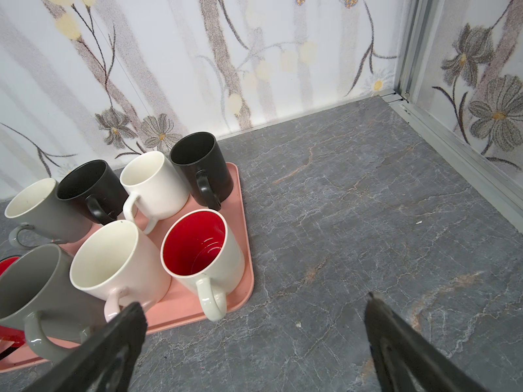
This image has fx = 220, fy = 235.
the pink tray at (177, 311) left-right offset from the fingertips (centimeters) = left: 10.1
left/right shift for the white mug at (153, 184) (centimeters) = left: 15.9
TCP approach offset of the white mug at (153, 184) (centimeters) = 26.1
approach-axis distance from the fingertips to the pink tray at (177, 311) (centimeters) = 13.6
